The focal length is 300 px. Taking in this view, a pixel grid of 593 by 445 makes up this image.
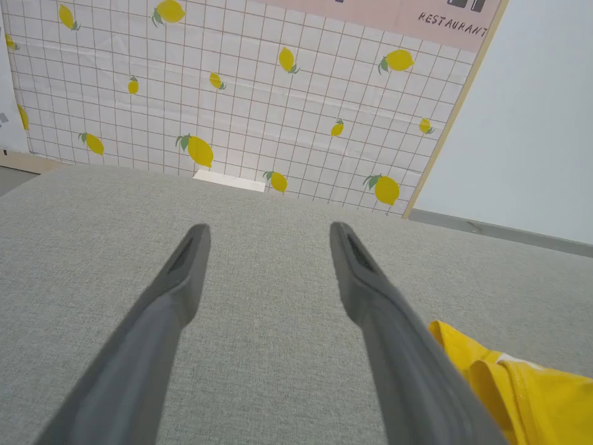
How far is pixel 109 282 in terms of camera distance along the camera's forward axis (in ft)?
0.763

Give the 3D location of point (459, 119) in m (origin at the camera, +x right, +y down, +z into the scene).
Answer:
(0.546, -0.349, 1.072)

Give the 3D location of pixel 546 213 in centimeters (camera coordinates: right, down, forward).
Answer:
(97.7, -3.7, 128.2)

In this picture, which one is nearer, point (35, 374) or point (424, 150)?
point (35, 374)

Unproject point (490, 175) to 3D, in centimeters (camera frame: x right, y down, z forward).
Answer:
(70.8, -17.6, 118.7)

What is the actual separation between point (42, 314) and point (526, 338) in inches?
15.92

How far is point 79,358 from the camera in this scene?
17.8cm

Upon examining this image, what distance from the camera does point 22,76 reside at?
30.54 inches

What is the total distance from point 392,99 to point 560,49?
1.942 feet

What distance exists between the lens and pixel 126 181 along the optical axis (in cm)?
38.6

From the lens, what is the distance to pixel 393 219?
471 mm

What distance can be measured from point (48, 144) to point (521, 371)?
124.4cm

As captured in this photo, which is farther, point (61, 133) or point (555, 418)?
point (61, 133)

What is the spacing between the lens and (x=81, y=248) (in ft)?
0.843

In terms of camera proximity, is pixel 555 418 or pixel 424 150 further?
pixel 424 150

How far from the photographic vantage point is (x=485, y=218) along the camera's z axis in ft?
4.234

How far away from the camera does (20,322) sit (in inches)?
7.31

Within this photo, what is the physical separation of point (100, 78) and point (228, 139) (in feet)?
1.346

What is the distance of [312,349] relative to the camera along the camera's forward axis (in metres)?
0.228

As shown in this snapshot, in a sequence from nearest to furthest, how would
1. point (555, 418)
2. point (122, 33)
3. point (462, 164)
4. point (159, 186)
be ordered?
point (555, 418) → point (159, 186) → point (122, 33) → point (462, 164)

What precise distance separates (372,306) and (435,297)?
0.266 meters

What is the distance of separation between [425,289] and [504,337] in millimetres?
74

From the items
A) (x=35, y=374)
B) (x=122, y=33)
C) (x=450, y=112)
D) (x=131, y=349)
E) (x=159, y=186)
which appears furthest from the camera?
(x=450, y=112)
